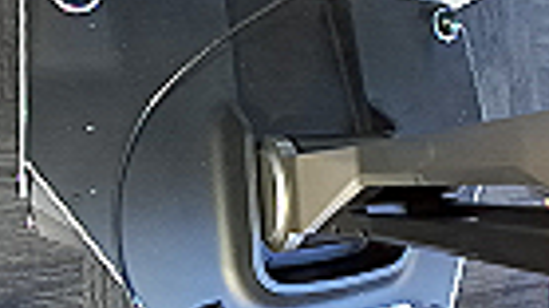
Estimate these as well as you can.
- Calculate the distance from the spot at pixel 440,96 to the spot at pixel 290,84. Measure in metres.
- Roughly 0.245 metres
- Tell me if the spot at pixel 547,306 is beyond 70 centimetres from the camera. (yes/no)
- Yes
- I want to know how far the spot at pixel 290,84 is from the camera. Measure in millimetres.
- Roughly 502 millimetres
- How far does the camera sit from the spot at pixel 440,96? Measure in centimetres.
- Roughly 56.3 centimetres
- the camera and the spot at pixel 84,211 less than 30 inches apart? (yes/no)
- Yes
